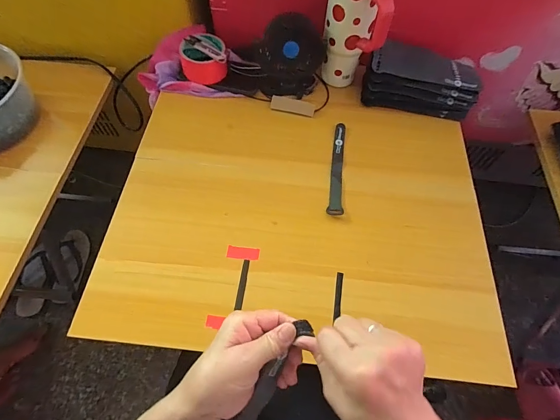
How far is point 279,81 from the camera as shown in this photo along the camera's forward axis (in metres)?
0.63

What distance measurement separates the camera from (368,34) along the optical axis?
21.67 inches

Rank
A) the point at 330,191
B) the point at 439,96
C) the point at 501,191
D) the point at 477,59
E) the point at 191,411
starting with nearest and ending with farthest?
the point at 191,411
the point at 330,191
the point at 439,96
the point at 477,59
the point at 501,191

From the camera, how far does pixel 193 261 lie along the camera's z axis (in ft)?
1.57

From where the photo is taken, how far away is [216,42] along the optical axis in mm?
618

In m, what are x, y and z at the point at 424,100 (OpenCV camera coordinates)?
(0.274, -0.207, 0.601)

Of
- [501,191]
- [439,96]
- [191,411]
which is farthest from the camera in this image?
[501,191]

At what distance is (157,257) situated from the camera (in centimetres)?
47.2

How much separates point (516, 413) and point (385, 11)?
41.40 inches

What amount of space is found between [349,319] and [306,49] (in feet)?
1.62

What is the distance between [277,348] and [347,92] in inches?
21.11

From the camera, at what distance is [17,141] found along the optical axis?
64.4 centimetres

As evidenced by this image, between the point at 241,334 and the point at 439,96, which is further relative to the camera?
the point at 439,96

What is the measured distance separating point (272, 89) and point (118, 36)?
466mm

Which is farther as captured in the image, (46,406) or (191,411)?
(46,406)

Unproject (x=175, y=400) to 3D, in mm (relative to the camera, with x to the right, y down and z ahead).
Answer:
(-90, 164, 272)

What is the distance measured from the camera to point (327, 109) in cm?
62.6

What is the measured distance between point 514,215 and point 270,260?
3.405 ft

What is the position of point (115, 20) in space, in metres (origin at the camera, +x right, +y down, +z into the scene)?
(-0.399, -0.460, 0.770)

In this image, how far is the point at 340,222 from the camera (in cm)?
51.3

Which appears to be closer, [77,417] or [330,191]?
[330,191]

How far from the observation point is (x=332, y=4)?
1.731ft

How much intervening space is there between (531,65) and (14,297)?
1467 millimetres
